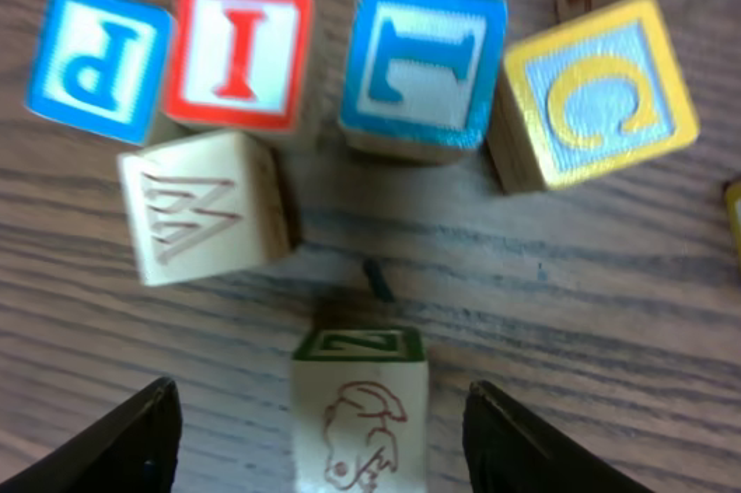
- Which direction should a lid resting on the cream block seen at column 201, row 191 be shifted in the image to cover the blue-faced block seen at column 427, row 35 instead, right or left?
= right
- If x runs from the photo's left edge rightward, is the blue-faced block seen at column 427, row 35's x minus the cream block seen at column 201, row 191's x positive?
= yes
